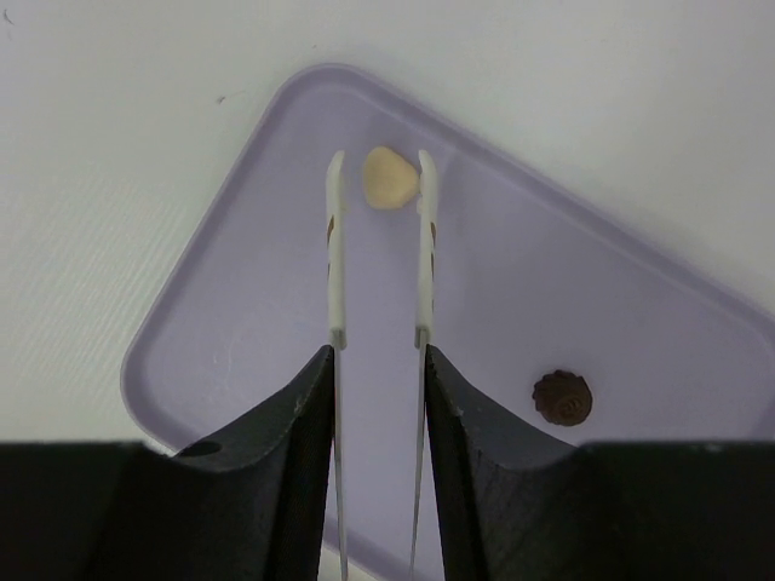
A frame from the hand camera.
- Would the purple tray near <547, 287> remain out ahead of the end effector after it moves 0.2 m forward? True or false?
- False
